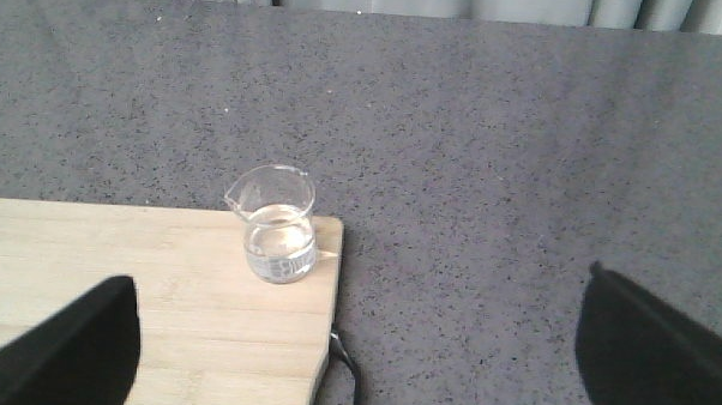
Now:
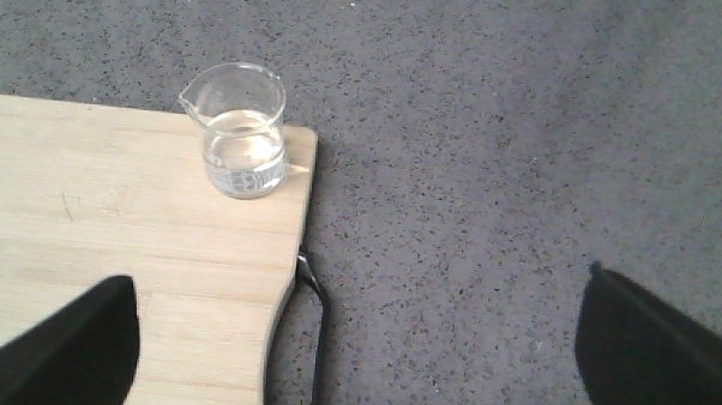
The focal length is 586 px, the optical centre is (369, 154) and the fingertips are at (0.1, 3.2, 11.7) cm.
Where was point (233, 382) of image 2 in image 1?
out of view
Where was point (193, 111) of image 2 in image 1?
[236, 207]
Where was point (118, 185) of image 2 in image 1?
[171, 276]
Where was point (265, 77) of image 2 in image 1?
[297, 175]
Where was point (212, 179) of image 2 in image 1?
[253, 267]
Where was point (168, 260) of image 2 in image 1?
[216, 342]
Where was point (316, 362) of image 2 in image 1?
out of view
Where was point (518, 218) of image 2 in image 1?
[530, 291]
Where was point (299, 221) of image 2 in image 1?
[330, 301]
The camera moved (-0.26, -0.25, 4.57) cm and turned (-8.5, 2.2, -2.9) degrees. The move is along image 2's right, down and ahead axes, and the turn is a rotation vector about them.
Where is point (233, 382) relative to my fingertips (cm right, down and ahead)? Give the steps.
Same point in image 1: out of view, so can't triangulate
Estimated depth ~ 26.2 cm
Right of the camera = (x - centre x) * depth / focal length = (233 - 369) * 26.2 / 586 = -6.1 cm
Down from the camera = (y - centre y) * depth / focal length = (382 - 154) * 26.2 / 586 = 10.2 cm
From the fingertips = (right, down, depth) - fingertips = (-6.1, 10.2, 26.2) - (0.1, 3.2, 11.7) = (-6.2, 7.0, 14.5) cm
Between the fingers? no
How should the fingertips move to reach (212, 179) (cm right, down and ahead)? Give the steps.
Same point in image 1: (253, 267)
Lens distortion: small
With the camera's turn undone = (253, 267) rotated by (8.5, -2.2, 2.9) degrees = (228, 173)
Disparity in x = 228 - 212 = 16 px
Pixels from centre = 228 - 369 = -141 px
Depth = (focal length * move right - pixels from centre * move ahead) / disparity = (586 * (-0.26) - (-141) * 4.57) / 16 = (-152.36 - (-644.37)) / 16 = 492.01 / 16 = 30.8 cm
Right of the camera = (x - centre x) * depth / focal length = (212 - 369) * 30.8 / 586 = -8.3 cm
Down from the camera = (y - centre y) * depth / focal length = (179 - 154) * 30.8 / 586 = 1.3 cm
From the fingertips = (right, down, depth) - fingertips = (-8.3, 1.3, 30.8) - (0.1, 3.2, 11.7) = (-8.4, -1.9, 19.1) cm
Between the fingers? no
